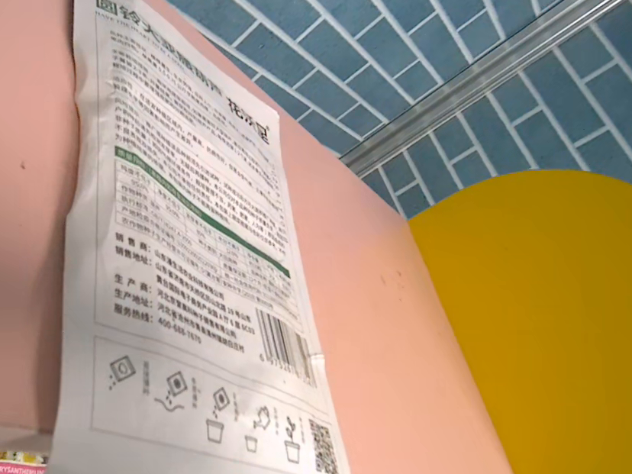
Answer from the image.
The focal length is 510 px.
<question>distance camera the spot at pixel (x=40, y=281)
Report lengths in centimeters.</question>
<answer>10.0 cm, roughly.</answer>
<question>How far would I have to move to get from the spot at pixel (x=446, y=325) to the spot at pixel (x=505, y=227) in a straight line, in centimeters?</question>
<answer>They're about 7.6 cm apart.</answer>
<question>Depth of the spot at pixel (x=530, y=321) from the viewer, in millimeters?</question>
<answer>Looks like 381 mm.</answer>
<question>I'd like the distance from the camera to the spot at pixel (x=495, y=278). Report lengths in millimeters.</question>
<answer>Its depth is about 400 mm.</answer>
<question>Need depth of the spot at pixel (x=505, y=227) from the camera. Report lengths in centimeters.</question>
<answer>Its depth is about 40.9 cm.</answer>
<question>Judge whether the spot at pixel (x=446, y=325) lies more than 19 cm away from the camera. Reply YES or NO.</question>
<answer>YES</answer>
